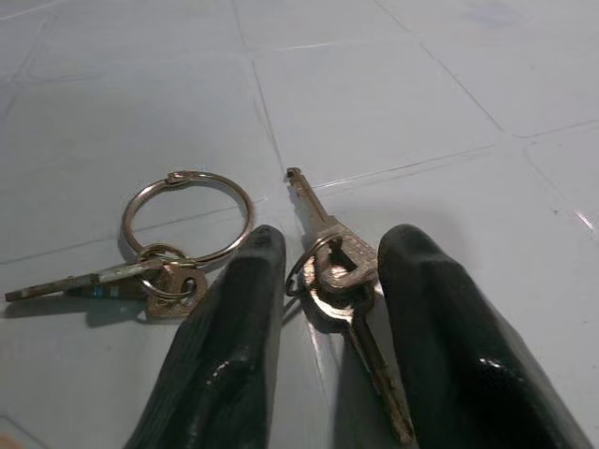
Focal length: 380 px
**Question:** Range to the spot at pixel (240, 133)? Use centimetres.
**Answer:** Relative to the camera, the spot at pixel (240, 133) sits at a depth of 14.6 cm.

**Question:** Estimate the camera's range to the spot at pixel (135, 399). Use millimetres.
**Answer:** Seen from the camera, the spot at pixel (135, 399) lies at a depth of 88 mm.

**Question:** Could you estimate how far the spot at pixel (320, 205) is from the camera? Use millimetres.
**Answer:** From where the picture was taken, the spot at pixel (320, 205) is about 130 mm away.

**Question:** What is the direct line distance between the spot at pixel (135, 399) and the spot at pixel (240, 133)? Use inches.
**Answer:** A straight line from the spot at pixel (135, 399) to the spot at pixel (240, 133) would be 3.8 in long.

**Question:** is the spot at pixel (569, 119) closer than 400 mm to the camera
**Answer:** yes

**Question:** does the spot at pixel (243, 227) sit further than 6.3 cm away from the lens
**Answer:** yes

